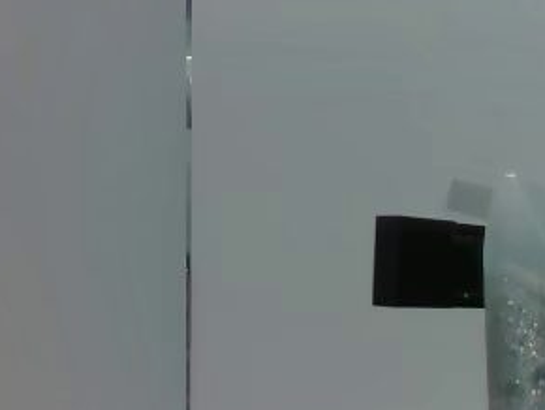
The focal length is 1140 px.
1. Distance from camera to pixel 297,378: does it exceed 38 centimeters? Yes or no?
yes
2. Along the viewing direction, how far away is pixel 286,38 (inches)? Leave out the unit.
30.1
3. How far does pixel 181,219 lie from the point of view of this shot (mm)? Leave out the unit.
791
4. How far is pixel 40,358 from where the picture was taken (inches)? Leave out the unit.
25.6
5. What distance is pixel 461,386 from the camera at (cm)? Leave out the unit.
72.1
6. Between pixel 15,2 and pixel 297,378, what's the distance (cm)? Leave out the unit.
30.8
